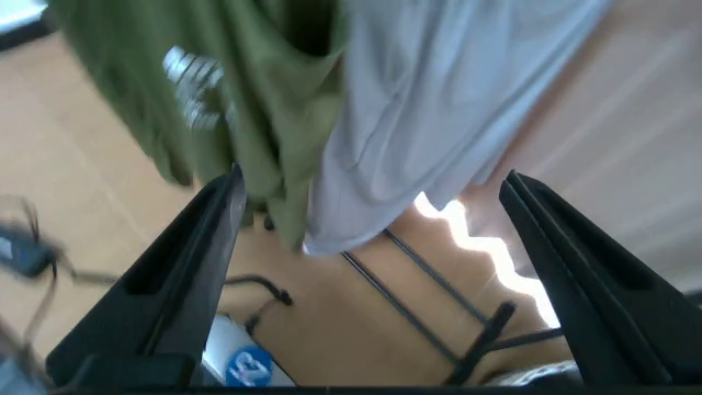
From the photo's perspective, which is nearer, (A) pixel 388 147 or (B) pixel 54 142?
(A) pixel 388 147

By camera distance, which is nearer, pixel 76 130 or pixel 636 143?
pixel 636 143

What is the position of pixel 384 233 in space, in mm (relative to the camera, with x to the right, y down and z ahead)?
(116, 107, 1136)

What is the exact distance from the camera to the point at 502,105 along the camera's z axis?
52.7cm

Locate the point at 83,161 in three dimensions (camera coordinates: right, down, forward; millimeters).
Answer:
(-889, -127, 1187)

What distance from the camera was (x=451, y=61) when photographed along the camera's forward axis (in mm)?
414

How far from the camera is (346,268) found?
1078 mm

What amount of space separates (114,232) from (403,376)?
968 mm

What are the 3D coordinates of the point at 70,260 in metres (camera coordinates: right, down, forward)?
(-0.827, 0.182, 1.052)

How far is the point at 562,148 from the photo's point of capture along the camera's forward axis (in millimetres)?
745

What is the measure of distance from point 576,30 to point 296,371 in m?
0.95

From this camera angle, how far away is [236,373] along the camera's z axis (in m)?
0.71

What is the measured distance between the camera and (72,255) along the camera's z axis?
3.478ft

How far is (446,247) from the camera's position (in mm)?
1139

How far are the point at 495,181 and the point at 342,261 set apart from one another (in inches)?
19.34

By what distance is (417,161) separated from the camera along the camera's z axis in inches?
23.17

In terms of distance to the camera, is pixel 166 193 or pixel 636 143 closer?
pixel 636 143

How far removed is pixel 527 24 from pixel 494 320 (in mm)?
880

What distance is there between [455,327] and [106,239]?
109.2 centimetres

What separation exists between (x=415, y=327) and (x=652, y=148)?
0.70m

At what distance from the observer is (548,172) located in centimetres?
81.2
